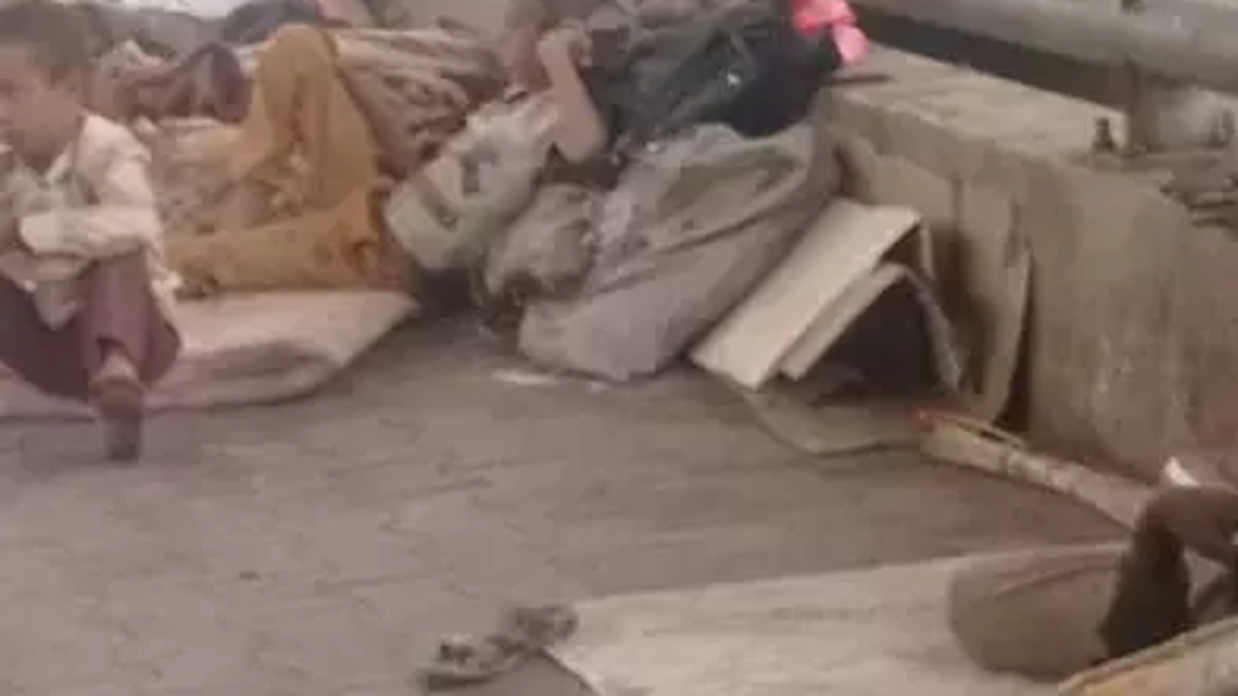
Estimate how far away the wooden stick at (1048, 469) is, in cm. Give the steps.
Endpoints: (921, 426), (1144, 507)
True span: about 39.3 cm
Span in the image = sqrt((1144 - 921)^2 + (507 - 426)^2) = 237 px
Focal length: about 3270 px
Depth = focal length * true span / span in the image = 3270 * 39.3 / 237 = 542.2 cm
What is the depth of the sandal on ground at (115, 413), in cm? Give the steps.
Endpoints: (119, 375), (119, 462)
True span: about 15.3 cm
Span in the image = 462 - 375 = 87 px
Depth = focal length * true span / span in the image = 3270 * 15.3 / 87 = 575.1 cm
